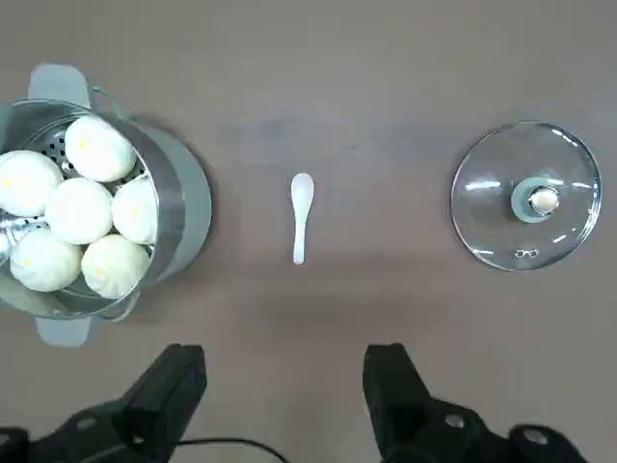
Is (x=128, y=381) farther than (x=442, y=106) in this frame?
Yes

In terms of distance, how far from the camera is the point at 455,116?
0.58 metres

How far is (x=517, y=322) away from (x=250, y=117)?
1.815 ft

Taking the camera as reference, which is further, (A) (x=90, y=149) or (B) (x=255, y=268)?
(B) (x=255, y=268)

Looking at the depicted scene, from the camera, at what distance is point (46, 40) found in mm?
572

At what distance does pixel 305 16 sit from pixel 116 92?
31.7 centimetres

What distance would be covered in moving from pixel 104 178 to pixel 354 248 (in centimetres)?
36.8

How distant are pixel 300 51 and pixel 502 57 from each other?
0.31m

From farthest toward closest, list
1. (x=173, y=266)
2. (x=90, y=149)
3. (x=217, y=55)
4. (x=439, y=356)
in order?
(x=439, y=356) > (x=217, y=55) > (x=173, y=266) > (x=90, y=149)

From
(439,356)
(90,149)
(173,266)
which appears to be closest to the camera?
(90,149)

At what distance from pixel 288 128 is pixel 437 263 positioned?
0.32 m

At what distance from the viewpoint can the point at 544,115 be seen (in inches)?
22.70

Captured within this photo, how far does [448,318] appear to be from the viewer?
62.2 cm

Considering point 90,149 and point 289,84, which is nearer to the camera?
point 90,149

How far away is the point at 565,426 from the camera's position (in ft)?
2.11

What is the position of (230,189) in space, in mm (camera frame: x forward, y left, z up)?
(600, 129, 74)

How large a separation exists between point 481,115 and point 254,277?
1.457 ft

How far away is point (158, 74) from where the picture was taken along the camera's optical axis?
577mm

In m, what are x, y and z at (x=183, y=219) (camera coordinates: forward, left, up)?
(0.460, 0.158, 0.020)

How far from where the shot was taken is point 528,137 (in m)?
0.57

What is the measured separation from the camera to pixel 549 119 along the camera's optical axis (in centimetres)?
57.7

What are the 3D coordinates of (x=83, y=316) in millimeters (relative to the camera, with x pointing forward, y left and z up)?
(417, 257, -92)

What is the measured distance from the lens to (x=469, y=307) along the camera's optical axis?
24.35 inches
